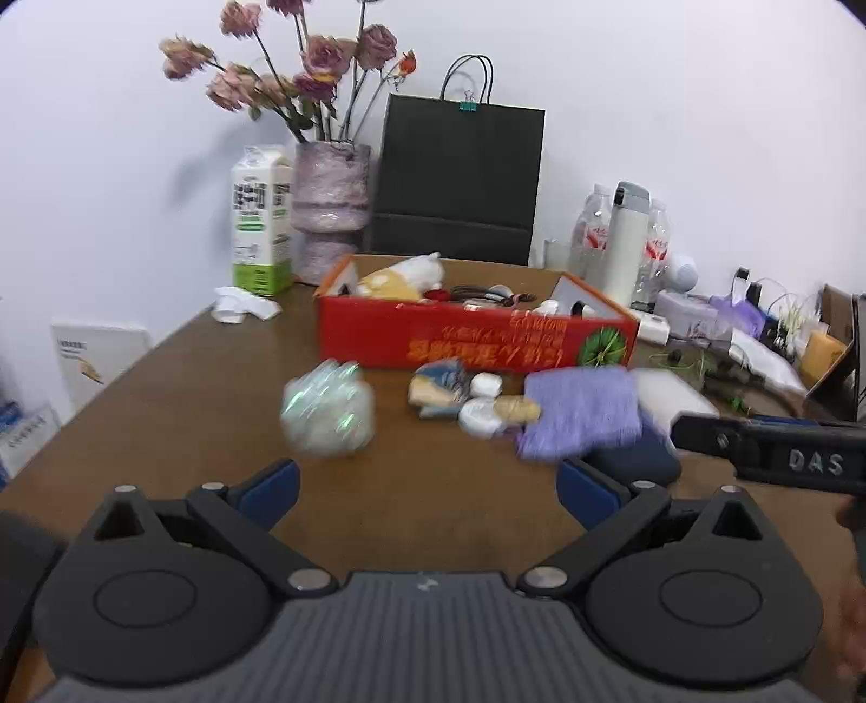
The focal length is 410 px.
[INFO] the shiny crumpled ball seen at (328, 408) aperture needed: 6.3 centimetres
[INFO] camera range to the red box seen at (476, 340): 38.4 centimetres
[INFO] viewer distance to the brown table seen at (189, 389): 32.6 centimetres
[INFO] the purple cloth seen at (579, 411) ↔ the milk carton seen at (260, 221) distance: 50.1 centimetres
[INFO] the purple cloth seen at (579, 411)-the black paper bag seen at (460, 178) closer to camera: The purple cloth
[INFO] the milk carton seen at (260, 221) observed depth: 53.4 centimetres
